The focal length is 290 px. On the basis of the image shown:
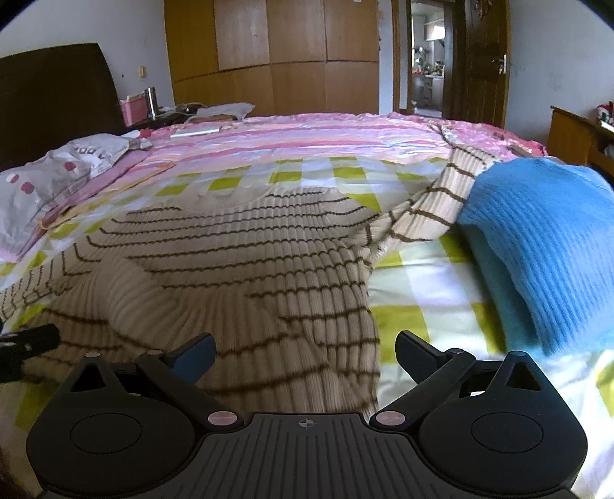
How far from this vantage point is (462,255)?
0.300m

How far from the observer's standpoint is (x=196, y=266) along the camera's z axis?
0.978ft

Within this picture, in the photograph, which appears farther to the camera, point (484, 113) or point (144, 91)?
point (484, 113)

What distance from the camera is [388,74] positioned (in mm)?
2084

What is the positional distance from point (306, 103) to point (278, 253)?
216.2 cm

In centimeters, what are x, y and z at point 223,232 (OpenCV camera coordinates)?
(-10.4, -4.1, 34.2)

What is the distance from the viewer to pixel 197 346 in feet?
0.353

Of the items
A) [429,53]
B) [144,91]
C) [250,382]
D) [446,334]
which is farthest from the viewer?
[429,53]

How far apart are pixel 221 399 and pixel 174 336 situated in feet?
0.203

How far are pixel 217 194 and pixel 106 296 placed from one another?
28.3 centimetres

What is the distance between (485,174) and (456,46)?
3.354 meters

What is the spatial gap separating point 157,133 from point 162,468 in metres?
1.455

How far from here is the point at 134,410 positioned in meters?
0.051

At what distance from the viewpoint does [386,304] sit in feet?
0.829

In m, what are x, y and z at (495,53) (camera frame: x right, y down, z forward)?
(1.631, -1.837, 1.566)

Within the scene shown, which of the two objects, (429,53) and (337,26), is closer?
(337,26)

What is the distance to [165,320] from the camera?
7.74 inches

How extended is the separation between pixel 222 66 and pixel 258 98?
1.383ft

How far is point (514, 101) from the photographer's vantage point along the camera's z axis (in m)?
1.673

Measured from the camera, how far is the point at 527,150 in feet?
2.456

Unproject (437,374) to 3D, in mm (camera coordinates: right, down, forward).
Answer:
(38, 32, 74)

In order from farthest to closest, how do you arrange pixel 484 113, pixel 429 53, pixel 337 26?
pixel 429 53, pixel 484 113, pixel 337 26
